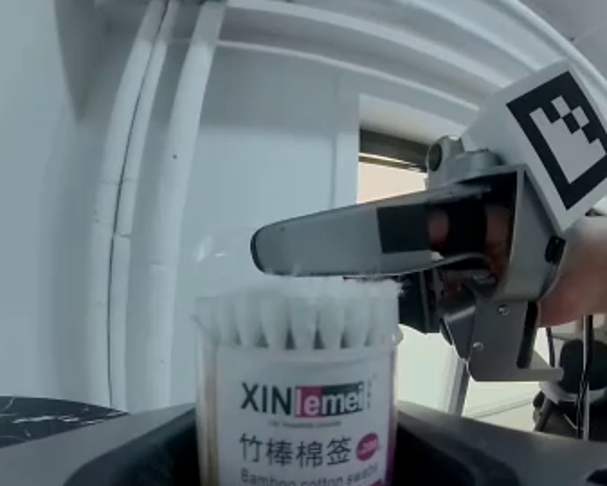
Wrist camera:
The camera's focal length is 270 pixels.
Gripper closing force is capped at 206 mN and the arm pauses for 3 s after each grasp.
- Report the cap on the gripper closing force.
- The gripper closing force is capped at 206 mN.
- So how far away from us is the cotton swab container at pixel <298, 438> in this picture? Reply in plain English.
- Close to 4.8 centimetres.
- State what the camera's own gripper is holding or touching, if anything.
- It appears to be holding a clear tub of cotton swabs between its dark jaws.
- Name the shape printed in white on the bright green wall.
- The wall is white, not green.
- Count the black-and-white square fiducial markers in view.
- There is one black-and-white fiducial marker.
- Please determine how far apart point <260, 225> and the cotton swab container at pixel <298, 438> are. Reply in plain English.
- Somewhere around 101.7 centimetres.
